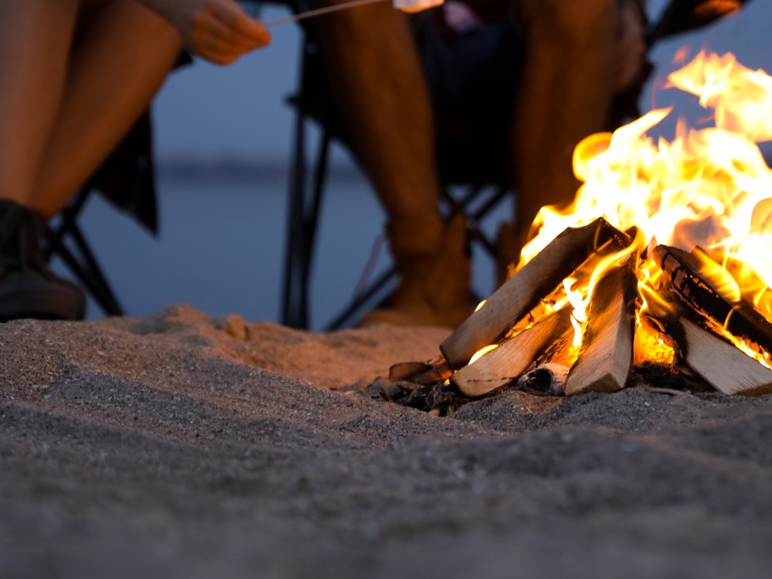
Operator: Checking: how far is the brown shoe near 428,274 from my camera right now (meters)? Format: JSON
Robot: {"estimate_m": 2.110}
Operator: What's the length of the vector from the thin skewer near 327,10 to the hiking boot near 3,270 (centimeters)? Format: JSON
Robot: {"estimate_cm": 48.6}
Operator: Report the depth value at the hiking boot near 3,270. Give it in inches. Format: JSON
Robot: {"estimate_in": 71.1}
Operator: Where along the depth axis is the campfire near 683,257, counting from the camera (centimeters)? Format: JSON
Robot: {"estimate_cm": 158.4}
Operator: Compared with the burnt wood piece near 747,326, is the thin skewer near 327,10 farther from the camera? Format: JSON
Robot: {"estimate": true}
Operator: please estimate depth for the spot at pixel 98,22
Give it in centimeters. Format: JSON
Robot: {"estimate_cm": 206.8}
